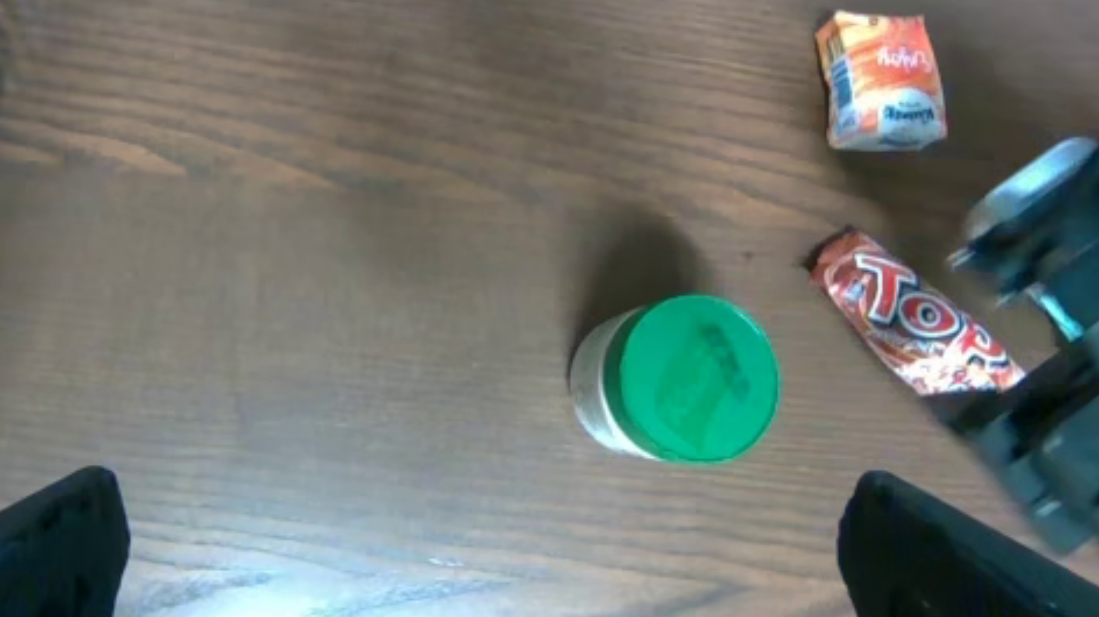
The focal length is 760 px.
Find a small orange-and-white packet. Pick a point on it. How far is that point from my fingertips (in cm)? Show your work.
Where the fingertips would meet: pixel (470, 512), depth: about 9.5 cm
Small orange-and-white packet: pixel (878, 66), depth: about 39.6 cm
Ahead = object depth - fingertip depth = 39.6 - 9.5 = 30.1 cm
Right of the fingertips: about 21.2 cm
Down from the fingertips: about -12.8 cm
Total distance = sqrt(ahead^2 + right^2 + down^2) = sqrt(30.1^2 + 21.2^2 + (-12.8)^2) = 39.0 cm
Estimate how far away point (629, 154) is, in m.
0.402
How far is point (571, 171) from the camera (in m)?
0.396
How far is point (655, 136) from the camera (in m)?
0.406
